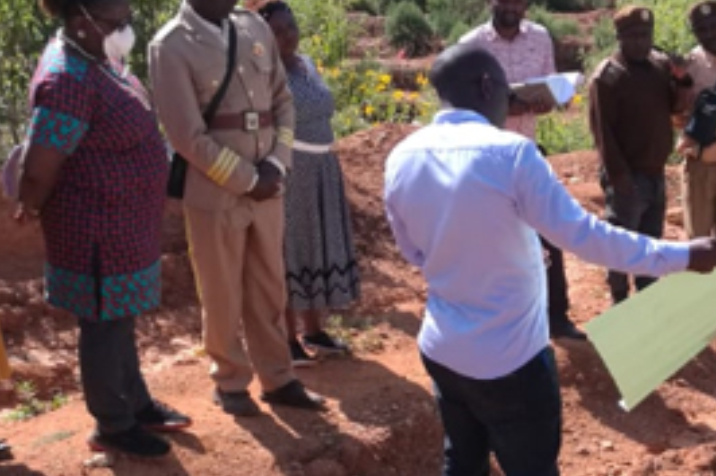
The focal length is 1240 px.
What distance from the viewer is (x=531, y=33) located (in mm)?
6331

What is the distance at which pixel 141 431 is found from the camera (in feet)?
16.1

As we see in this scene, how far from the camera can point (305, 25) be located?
11.8m

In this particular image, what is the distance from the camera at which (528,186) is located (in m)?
3.47

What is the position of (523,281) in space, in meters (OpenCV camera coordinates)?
(0.48, 0.13, 3.58)

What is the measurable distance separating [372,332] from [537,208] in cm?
324

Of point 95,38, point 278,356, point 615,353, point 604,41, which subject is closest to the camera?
point 615,353

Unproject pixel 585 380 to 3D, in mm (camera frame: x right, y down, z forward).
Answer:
(1122, 703, 6000)

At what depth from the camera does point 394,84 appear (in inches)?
806

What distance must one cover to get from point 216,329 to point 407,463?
1.02 metres

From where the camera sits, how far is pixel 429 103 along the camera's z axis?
13.2 metres

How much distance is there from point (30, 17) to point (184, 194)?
12.4ft

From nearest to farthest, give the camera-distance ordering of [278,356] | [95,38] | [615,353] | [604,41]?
1. [615,353]
2. [95,38]
3. [278,356]
4. [604,41]

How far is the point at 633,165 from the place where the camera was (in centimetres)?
615

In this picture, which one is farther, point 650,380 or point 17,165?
point 17,165

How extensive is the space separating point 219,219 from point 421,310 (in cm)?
236

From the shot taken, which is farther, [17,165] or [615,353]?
[17,165]

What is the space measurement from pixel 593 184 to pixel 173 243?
3.53 meters

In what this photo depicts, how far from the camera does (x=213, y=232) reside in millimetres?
5047

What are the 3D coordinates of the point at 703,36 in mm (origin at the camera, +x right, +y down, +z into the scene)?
(1750, -1022, 6205)

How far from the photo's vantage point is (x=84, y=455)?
4.89 m

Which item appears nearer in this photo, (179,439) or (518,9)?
(179,439)

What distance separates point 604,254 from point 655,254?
0.51ft
